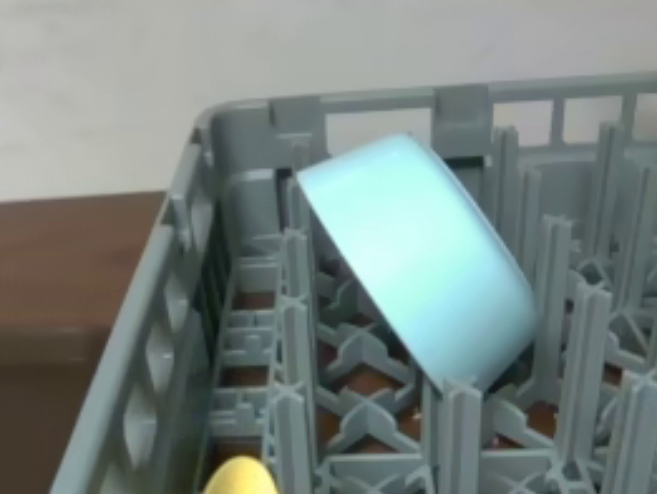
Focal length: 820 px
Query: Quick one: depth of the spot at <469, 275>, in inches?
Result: 11.7 inches
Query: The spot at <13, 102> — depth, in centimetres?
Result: 58.2 centimetres
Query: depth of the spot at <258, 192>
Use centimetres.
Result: 49.5 centimetres
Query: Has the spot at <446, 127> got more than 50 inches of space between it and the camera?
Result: nope
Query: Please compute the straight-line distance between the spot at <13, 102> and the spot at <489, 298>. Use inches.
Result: 16.6 inches
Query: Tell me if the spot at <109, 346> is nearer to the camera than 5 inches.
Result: nope
